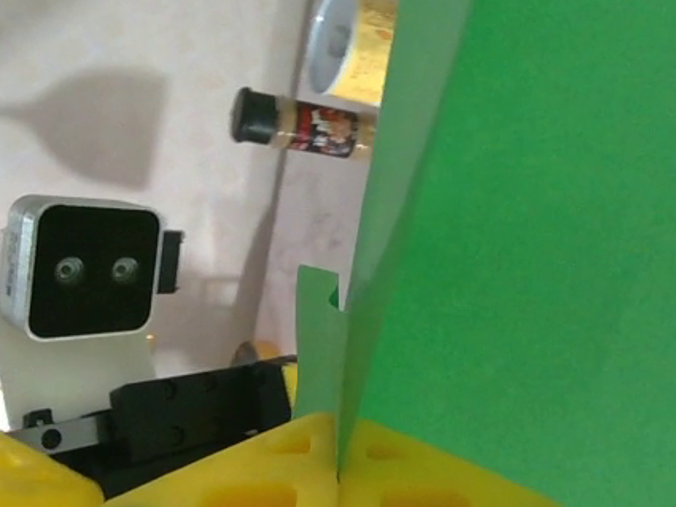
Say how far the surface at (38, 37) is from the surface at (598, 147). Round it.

63 cm

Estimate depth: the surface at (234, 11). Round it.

69 cm

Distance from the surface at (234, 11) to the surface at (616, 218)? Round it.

65 cm

